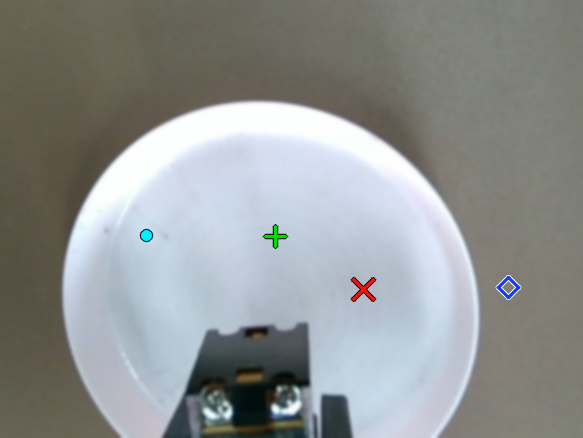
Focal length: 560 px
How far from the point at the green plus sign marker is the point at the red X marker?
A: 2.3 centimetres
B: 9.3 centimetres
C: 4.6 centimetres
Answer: C: 4.6 centimetres
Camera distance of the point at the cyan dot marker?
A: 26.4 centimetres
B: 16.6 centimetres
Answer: A: 26.4 centimetres
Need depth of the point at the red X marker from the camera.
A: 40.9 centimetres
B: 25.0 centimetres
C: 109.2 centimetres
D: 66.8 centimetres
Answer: B: 25.0 centimetres
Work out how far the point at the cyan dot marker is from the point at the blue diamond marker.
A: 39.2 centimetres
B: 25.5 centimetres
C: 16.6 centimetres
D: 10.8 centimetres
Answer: C: 16.6 centimetres
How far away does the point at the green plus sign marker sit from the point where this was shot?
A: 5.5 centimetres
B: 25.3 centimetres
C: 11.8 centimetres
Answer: B: 25.3 centimetres
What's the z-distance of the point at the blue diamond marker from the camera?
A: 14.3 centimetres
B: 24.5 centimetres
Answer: B: 24.5 centimetres
